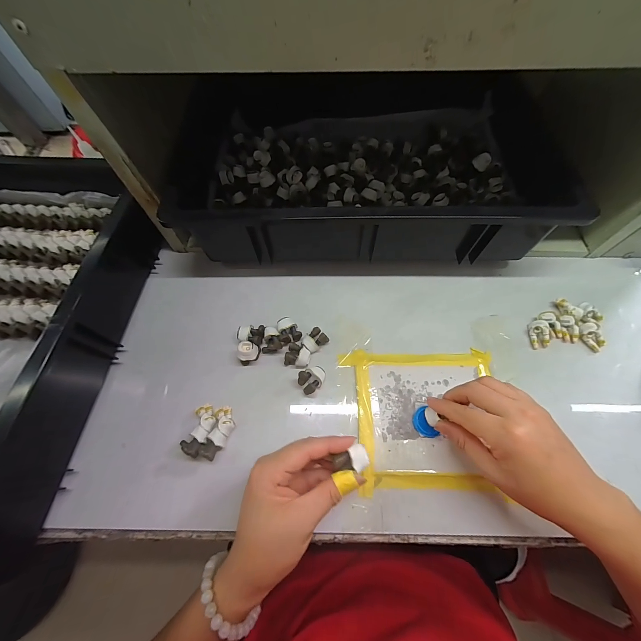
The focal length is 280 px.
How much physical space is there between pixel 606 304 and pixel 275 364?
0.41m

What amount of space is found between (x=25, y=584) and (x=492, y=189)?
154.5 cm

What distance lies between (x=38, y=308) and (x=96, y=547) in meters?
1.10

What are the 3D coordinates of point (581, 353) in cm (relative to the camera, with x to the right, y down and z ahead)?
(30.4, 3.8, 32.3)

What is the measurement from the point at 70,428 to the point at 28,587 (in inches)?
43.58

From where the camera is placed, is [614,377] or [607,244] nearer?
[614,377]

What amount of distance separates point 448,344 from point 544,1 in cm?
27.4

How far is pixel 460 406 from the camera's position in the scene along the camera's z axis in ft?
0.80

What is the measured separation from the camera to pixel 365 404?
300mm

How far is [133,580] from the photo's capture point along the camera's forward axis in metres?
1.04

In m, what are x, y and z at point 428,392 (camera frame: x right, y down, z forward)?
(0.119, 0.079, 0.305)

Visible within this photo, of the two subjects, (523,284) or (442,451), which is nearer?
(442,451)

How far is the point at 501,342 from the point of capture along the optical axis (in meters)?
0.33

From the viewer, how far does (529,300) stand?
0.35 m

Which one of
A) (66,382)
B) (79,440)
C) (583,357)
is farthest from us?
(583,357)

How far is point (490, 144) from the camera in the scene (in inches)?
16.34

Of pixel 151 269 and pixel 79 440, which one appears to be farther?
pixel 151 269

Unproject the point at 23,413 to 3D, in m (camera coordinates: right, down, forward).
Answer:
(-0.234, 0.073, 0.219)

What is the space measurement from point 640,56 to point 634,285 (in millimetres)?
286

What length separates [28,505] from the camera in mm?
238

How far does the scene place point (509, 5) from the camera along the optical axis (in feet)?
0.56

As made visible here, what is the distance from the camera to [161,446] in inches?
11.36

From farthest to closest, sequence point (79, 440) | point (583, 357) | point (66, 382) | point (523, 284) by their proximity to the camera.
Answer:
point (523, 284) → point (583, 357) → point (79, 440) → point (66, 382)
